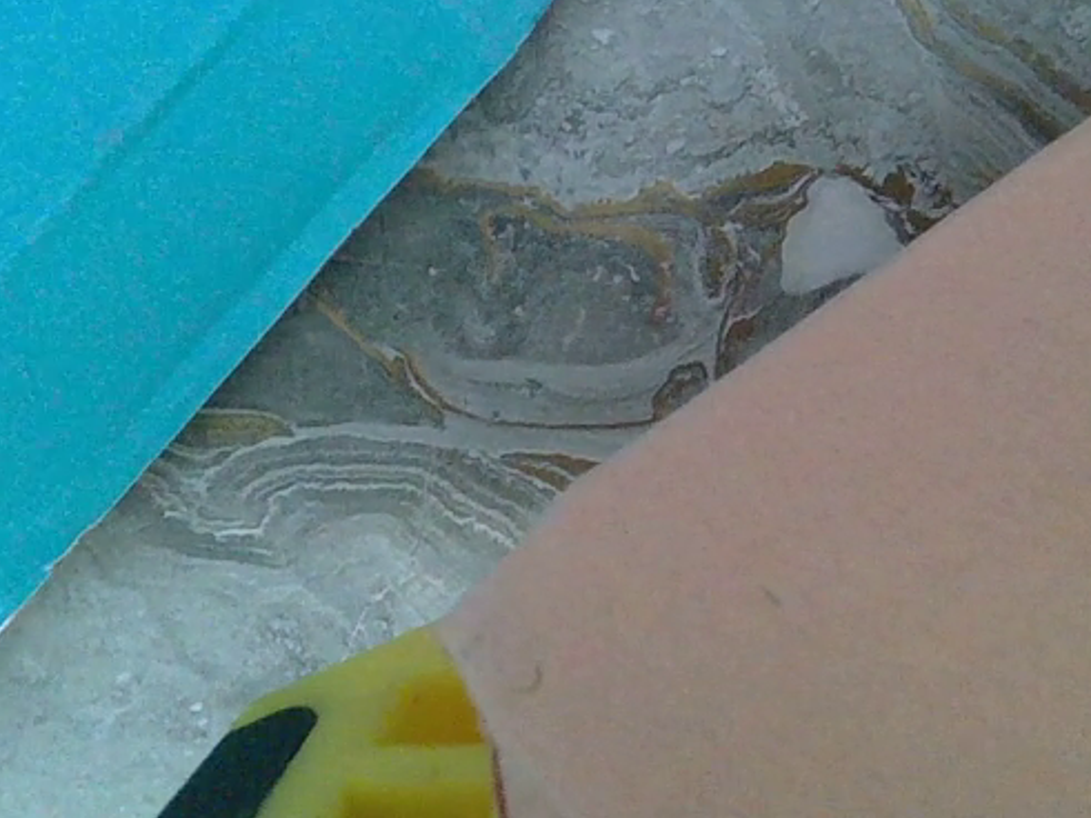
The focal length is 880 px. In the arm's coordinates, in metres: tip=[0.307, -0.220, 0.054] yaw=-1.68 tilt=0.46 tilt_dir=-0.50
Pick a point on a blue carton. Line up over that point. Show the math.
Blue carton: pixel (176, 56)
Spot straight below the gripper: (579, 518)
Gap right in the picture ≈ -0.049 m
Gap up in the picture ≈ 0.061 m
Picture right, in the arm's axes = (cos(yaw), sin(yaw)) = (cos(-1.68), sin(-1.68)) = (-0.109, -0.994)
Picture up, in the arm's axes = (-sin(yaw), cos(yaw)) = (0.994, -0.109)
Move = gap right × picture right + gap up × picture up = -0.049 × (-0.109, -0.994) + 0.061 × (0.994, -0.109) = (0.066, 0.042) m
Goal = tip + move = (0.307, -0.220) + (0.066, 0.042) = (0.373, -0.178) m
Length of the move = √(0.066² + 0.042²) = 0.078 m
Already lined up (within 0.02 m)? 0.078 ≥ 0.02, so no
